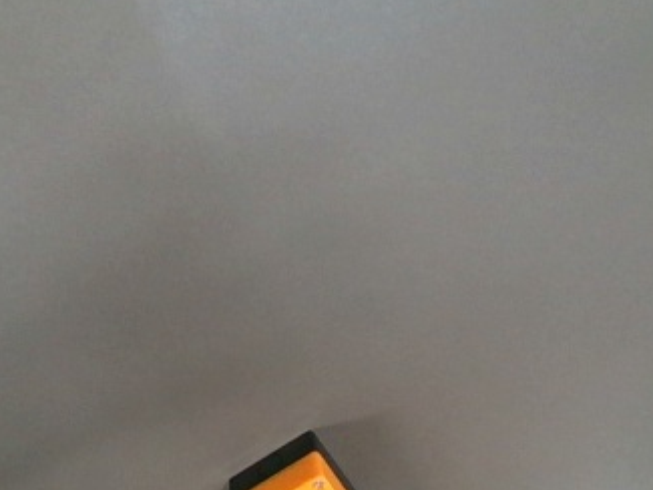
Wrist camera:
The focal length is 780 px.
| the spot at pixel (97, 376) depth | 50.9 cm. |
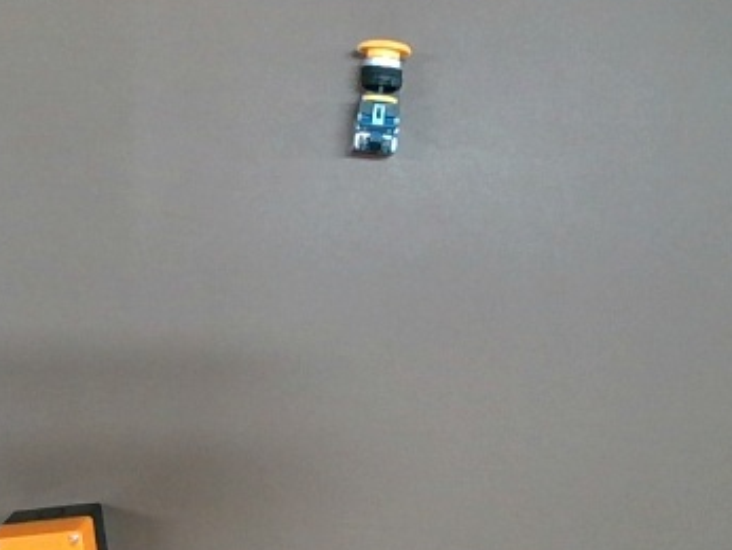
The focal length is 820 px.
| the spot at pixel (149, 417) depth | 61.4 cm. |
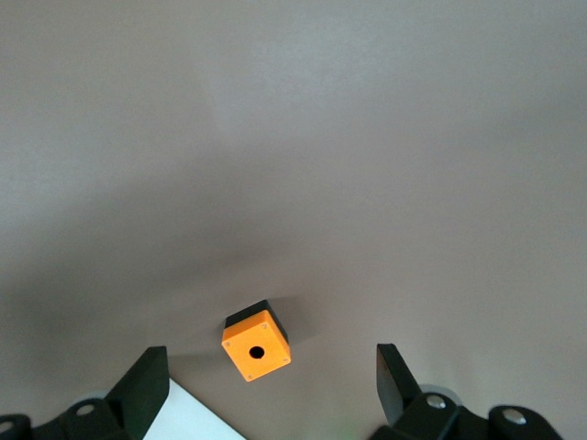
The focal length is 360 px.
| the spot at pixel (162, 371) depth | 14.3 cm. |
